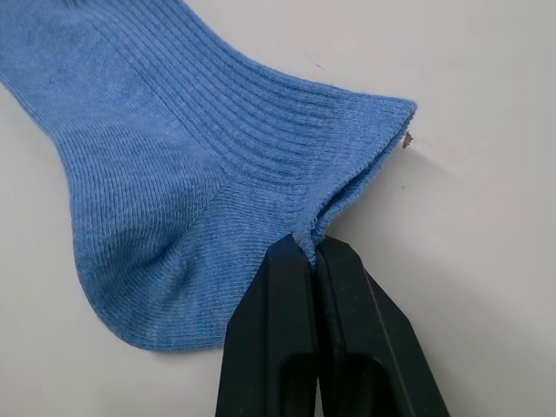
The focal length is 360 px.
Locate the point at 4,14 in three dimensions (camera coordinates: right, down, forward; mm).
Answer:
(-119, -84, 152)

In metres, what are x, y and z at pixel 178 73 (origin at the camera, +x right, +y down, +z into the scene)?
(-0.037, -0.050, 0.131)

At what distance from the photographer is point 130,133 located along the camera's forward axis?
0.373 ft

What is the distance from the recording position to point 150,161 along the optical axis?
107 mm

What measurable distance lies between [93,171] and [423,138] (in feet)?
0.33

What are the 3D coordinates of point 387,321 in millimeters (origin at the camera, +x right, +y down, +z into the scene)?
(19, 20, 63)

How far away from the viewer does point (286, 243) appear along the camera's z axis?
0.278 feet

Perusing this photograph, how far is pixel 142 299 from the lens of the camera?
0.10 meters

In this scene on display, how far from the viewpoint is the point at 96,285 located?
0.295ft

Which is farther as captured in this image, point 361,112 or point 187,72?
point 187,72

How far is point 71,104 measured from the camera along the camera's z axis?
0.422 feet

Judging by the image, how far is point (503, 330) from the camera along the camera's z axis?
92 millimetres

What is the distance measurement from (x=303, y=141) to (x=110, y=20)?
10.2 cm

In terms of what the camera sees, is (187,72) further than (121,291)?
Yes

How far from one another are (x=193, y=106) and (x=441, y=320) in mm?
102

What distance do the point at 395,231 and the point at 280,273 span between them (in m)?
0.04

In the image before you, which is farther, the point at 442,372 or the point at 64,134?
the point at 64,134

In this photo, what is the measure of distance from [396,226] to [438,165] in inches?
1.01

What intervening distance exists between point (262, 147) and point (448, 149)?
59 millimetres

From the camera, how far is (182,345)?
9.2 centimetres

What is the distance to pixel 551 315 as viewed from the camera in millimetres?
93
